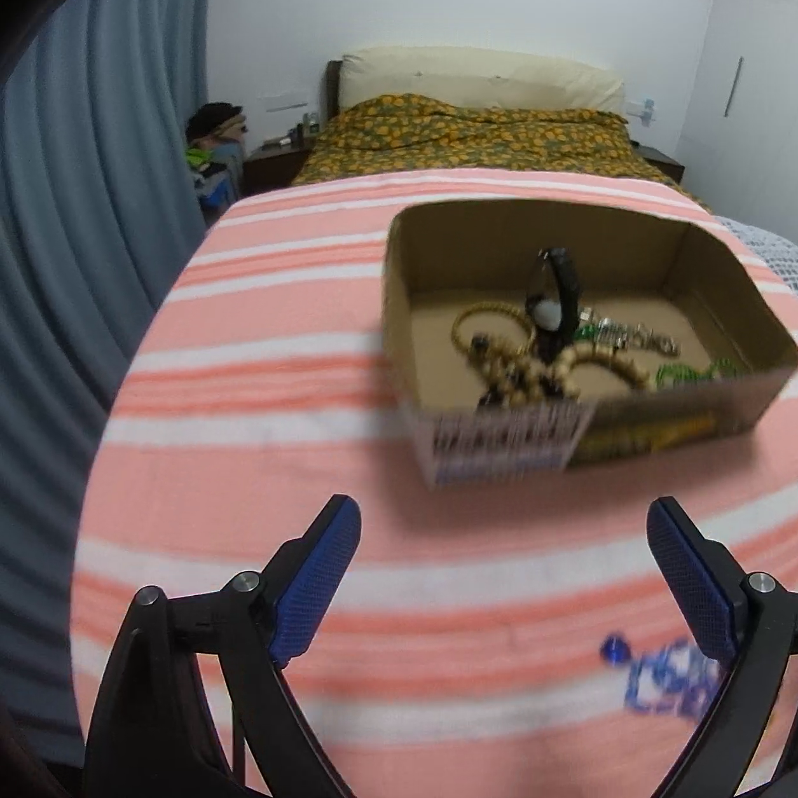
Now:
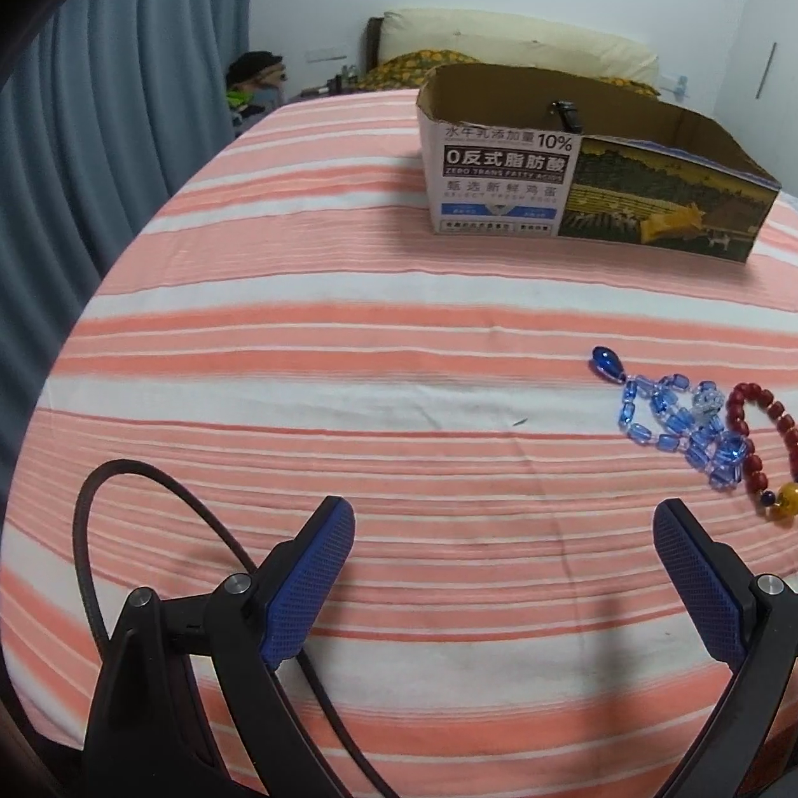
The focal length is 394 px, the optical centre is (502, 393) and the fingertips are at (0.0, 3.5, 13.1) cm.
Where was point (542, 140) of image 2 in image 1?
[547, 414]
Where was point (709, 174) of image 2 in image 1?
[731, 392]
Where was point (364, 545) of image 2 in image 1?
out of view
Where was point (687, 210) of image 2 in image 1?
[701, 419]
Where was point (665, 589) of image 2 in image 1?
out of view
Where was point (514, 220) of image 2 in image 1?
[516, 469]
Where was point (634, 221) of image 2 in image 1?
[644, 441]
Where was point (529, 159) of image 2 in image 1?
[534, 432]
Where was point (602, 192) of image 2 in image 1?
[613, 430]
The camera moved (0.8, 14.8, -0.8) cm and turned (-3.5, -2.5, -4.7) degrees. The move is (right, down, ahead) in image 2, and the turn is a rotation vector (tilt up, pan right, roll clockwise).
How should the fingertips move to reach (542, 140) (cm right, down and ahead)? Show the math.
Same point in image 1: (547, 414)
Lens distortion: too large to triangulate
Depth ≈ 19.5 cm
Right of the camera ≈ 2.3 cm
Down from the camera ≈ -14.8 cm
From the fingertips = (right, down, depth) − fingertips = (2.3, -14.8, 19.5) − (0.0, 3.5, 13.1) = (2.3, -18.3, 6.4) cm
Between the fingers? no
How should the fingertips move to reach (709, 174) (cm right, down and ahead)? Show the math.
Same point in image 1: (731, 392)
Lens distortion: too large to triangulate
Depth ≈ 21.6 cm
Right of the camera ≈ 14.5 cm
Down from the camera ≈ -15.3 cm
From the fingertips = (right, down, depth) − fingertips = (14.5, -15.3, 21.6) − (0.0, 3.5, 13.1) = (14.5, -18.8, 8.5) cm
Between the fingers? no
